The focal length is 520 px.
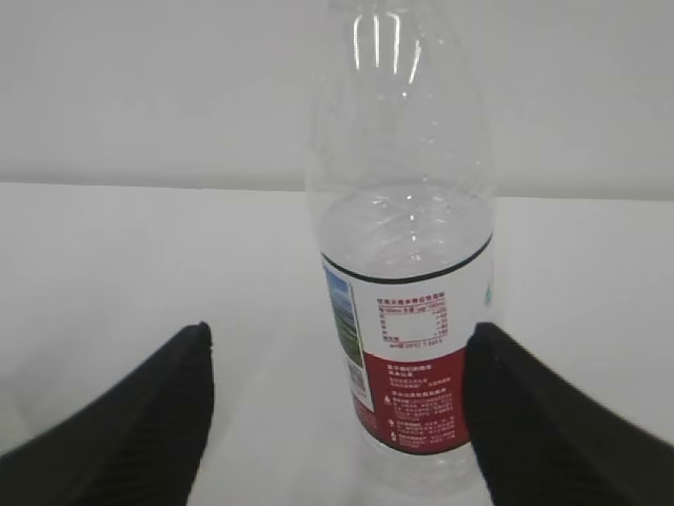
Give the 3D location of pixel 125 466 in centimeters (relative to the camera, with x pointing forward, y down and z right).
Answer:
(7.3, 3.3, -3.0)

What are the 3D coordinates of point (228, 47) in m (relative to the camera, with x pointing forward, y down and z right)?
(0.431, -0.154, -0.092)

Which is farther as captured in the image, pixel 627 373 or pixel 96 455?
pixel 627 373

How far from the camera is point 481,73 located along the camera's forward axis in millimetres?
380

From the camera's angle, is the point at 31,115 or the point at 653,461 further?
the point at 31,115

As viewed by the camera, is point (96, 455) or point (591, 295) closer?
point (96, 455)

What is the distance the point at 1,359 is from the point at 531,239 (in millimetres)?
376

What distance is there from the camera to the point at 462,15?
35.9 centimetres

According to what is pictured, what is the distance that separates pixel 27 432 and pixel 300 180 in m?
0.289

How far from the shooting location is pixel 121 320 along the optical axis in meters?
0.367

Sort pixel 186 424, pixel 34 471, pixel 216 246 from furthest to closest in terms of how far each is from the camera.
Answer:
pixel 216 246
pixel 186 424
pixel 34 471

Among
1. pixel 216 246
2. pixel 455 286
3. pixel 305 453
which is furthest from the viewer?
pixel 216 246

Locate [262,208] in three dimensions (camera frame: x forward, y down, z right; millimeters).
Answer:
(467, -23, -69)

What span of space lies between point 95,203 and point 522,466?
529 mm

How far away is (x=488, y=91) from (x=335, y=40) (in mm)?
122

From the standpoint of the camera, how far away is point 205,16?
0.419m

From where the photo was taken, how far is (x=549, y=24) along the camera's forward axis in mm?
348

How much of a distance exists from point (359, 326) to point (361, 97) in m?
0.275

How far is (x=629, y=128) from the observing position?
373 mm

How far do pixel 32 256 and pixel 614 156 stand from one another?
0.490 meters

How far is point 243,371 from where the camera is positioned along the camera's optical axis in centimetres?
30.9

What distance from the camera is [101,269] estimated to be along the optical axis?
0.427 meters

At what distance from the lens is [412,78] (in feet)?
1.293
